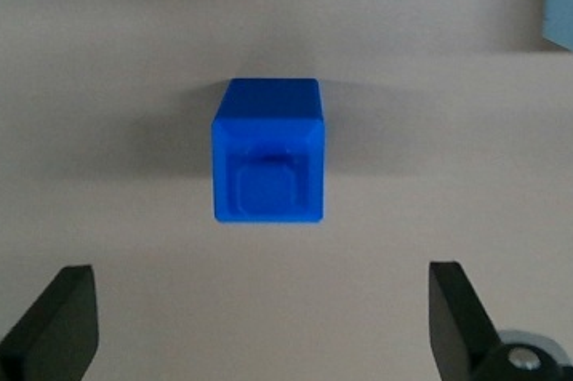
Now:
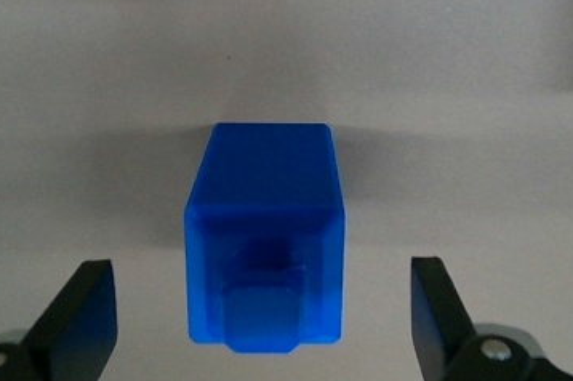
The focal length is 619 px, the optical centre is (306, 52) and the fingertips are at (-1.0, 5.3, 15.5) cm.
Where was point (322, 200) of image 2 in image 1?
[309, 116]
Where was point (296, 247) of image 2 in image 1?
[291, 147]
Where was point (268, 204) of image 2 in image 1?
[270, 117]
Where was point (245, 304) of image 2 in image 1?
[255, 180]
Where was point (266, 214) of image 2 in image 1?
[269, 124]
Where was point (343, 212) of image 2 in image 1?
[323, 123]
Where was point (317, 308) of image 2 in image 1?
[305, 192]
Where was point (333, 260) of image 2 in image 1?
[316, 156]
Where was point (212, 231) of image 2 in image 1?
[231, 135]
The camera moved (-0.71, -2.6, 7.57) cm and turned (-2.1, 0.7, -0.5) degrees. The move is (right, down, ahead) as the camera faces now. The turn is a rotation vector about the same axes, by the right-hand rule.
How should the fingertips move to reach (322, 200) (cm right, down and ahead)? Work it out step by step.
Same point in image 1: (309, 116)
Lens distortion: small
Corrected for the turn = (309, 116) rotated by (2.1, -0.7, 0.5) degrees = (301, 93)
Shift in y = 93 − 200 = -107 px
Pixels from centre = 93 − 52 = 41 px
Depth = (focal length × move down − pixels from centre × move ahead) / shift = (619 × (-2.6) − 41 × 7.57) / (-107) = (-1609.4 − 310.37) / (-107) = -1919.77 / (-107) = 17.9 cm
Right of the camera = (x − centre x) × depth / focal length = (322 − 306) × 17.9 / 619 = 0.5 cm
Down from the camera = (y − centre y) × depth / focal length = (200 − 52) × 17.9 / 619 = 4.3 cm
Offset = (right, down, depth) − fingertips = (0.5, 4.3, 17.9) − (-1.0, 5.3, 15.5) = (1.5, -1.0, 2.4) cm
Between the fingers? no
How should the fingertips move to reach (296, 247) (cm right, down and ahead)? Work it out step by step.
Same point in image 1: (291, 147)
Lens distortion: small
Corrected for the turn = (291, 147) rotated by (2.1, -0.7, 0.5) degrees = (283, 124)
Shift in y = 124 − 247 = -123 px
Pixels from centre = 124 − 52 = 72 px
Depth = (focal length × move down − pixels from centre × move ahead) / shift = (619 × (-2.6) − 72 × 7.57) / (-123) = (-1609.4 − 545.04) / (-123) = -2154.44 / (-123) = 17.5 cm
Right of the camera = (x − centre x) × depth / focal length = (296 − 306) × 17.5 / 619 = -0.3 cm
Down from the camera = (y − centre y) × depth / focal length = (247 − 52) × 17.5 / 619 = 5.5 cm
Offset = (right, down, depth) − fingertips = (-0.3, 5.5, 17.5) − (-1.0, 5.3, 15.5) = (0.7, 0.2, 2.0) cm
Between the fingers? no
